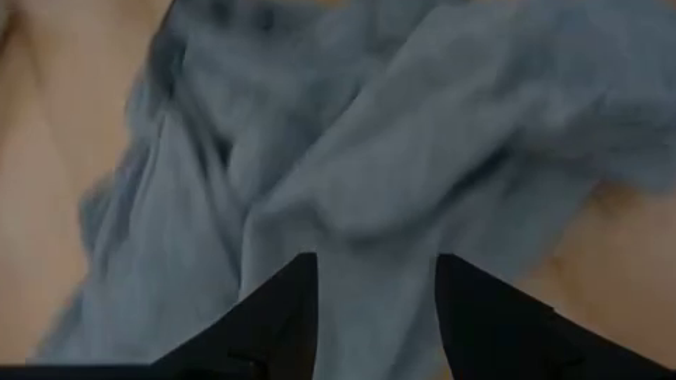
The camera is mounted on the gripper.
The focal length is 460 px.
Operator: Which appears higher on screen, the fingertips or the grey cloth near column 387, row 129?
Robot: the grey cloth near column 387, row 129
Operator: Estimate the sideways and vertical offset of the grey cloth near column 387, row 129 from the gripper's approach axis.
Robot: 0.005 m right, 0.025 m up
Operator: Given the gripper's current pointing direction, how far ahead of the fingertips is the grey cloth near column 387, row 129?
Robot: 0.055 m
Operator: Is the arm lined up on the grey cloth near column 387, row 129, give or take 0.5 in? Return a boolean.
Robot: false
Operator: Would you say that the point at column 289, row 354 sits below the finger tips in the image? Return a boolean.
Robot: true
